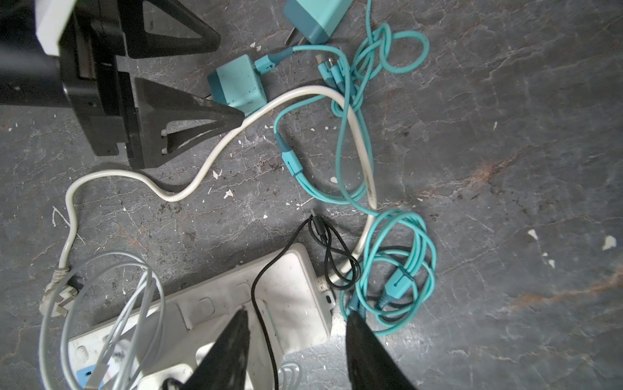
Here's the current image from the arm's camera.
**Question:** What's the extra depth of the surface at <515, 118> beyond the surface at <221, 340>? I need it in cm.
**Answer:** 10.1 cm

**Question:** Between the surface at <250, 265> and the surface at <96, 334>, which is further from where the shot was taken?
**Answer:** the surface at <96, 334>

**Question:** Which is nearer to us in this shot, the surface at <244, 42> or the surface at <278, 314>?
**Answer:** the surface at <278, 314>

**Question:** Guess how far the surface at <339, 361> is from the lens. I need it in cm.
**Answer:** 20.9 cm

